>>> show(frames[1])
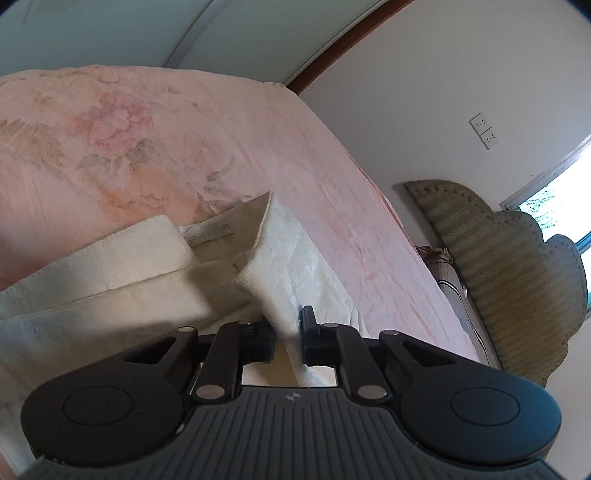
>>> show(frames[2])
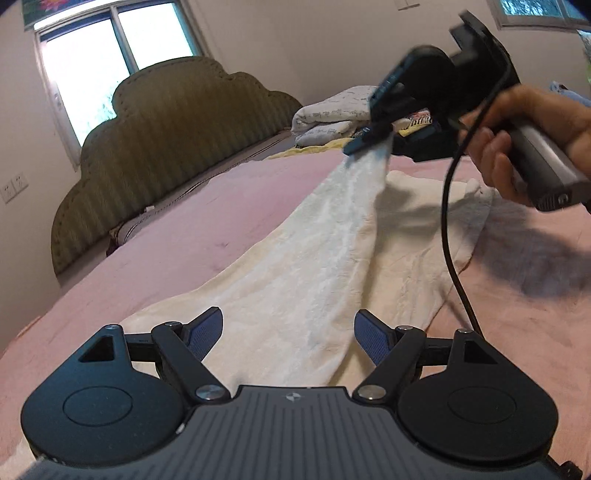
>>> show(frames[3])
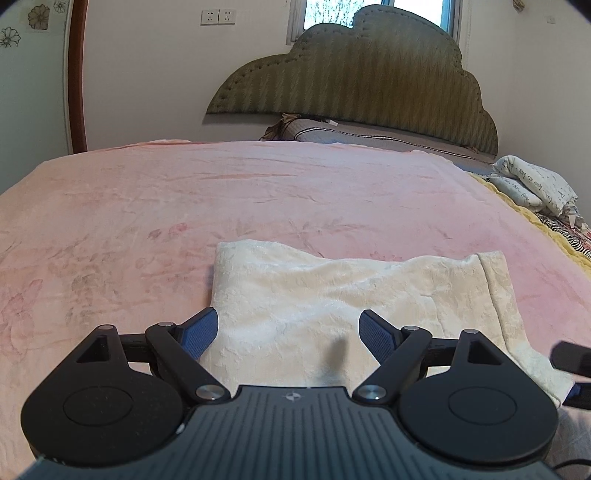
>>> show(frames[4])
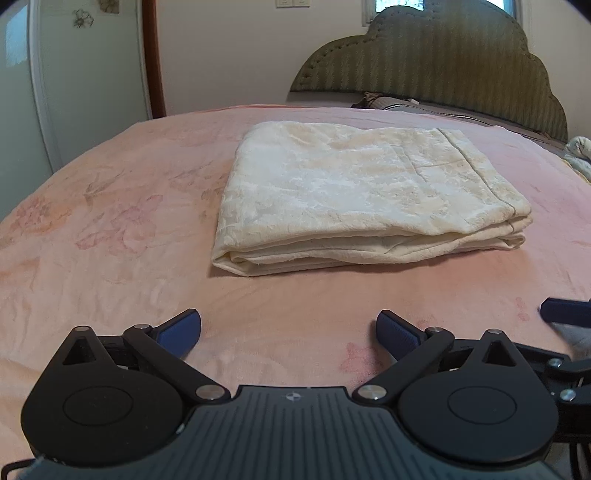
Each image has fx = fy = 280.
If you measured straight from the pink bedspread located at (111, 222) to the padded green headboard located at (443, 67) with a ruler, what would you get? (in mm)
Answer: 1700
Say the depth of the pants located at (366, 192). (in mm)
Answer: 206
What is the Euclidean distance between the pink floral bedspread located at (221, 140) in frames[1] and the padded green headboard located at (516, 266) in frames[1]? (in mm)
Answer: 1621
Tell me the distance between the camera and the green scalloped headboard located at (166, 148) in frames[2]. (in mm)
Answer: 1420
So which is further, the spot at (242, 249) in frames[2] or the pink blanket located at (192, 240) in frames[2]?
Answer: pink blanket located at (192, 240) in frames[2]
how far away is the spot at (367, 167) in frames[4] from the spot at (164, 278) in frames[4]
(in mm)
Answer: 201
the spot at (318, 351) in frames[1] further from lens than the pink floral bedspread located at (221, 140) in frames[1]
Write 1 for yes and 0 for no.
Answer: 0
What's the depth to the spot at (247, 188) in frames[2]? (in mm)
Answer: 612
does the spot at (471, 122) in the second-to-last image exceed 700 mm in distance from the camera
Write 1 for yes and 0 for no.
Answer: 1
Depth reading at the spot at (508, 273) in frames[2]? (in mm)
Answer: 161
